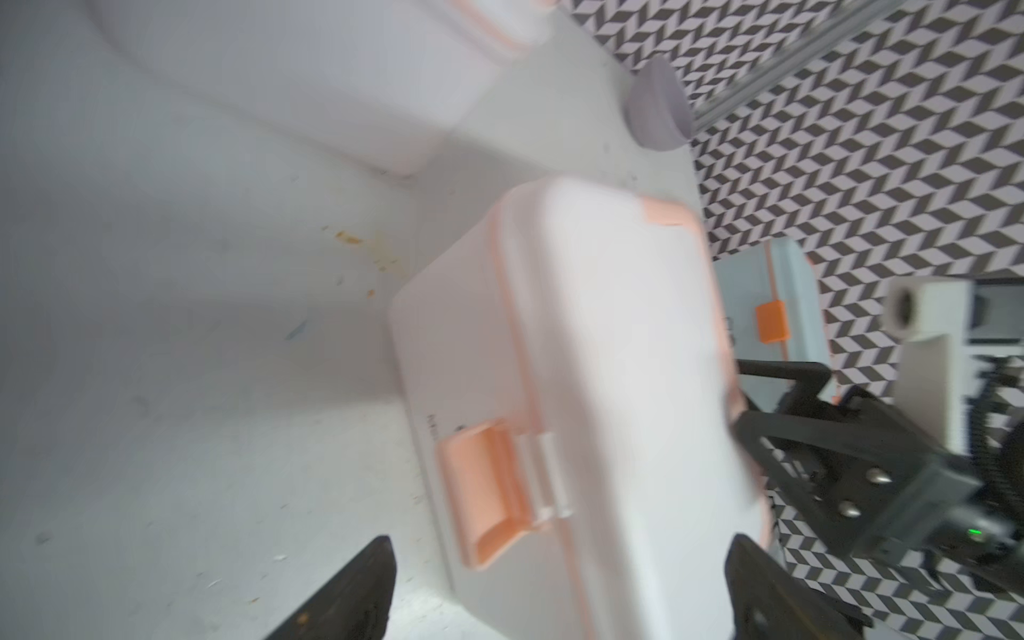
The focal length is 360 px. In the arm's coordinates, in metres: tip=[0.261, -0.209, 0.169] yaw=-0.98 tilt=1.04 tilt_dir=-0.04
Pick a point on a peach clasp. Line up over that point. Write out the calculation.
Peach clasp: pixel (486, 494)
Where the gripper would land: (343, 498)
Gap right in the picture ≈ 0.016 m
Gap up in the picture ≈ 0.007 m
Picture right, in the arm's axes = (cos(yaw), sin(yaw)) = (cos(-0.98), sin(-0.98)) = (0.557, -0.830)
Picture up, in the arm's axes = (-sin(yaw), cos(yaw)) = (0.830, 0.557)
Move = gap right × picture right + gap up × picture up = 0.016 × (0.557, -0.830) + 0.007 × (0.830, 0.557) = (0.015, -0.009) m
Goal = tip + move = (0.261, -0.209) + (0.015, -0.009) = (0.276, -0.218) m
Length of the move = √(0.015² + (-0.009)²) = 0.017 m
Lined up before the move (within 0.02 m)? 0.017 < 0.02, so yes
